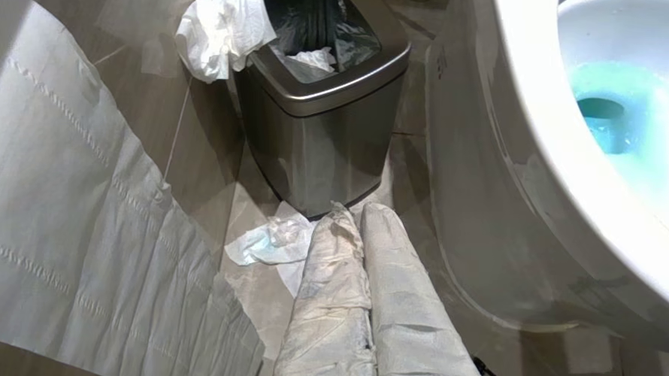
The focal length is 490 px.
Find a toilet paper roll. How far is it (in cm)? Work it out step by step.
Location: (14, 235)
Opposite edges: (4, 341), (88, 63)
Size in pixels = sqrt((88 - 4)**2 + (341 - 63)**2) = 290 px
Real size ~ 10.4 cm
Depth = focal length * real size / size in pixels = 490 * 10.4 / 290 = 17.6 cm
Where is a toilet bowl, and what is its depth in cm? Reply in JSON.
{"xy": [609, 74], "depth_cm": 58.3}
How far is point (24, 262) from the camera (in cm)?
16.8
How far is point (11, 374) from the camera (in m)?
0.303
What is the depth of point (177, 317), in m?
0.323
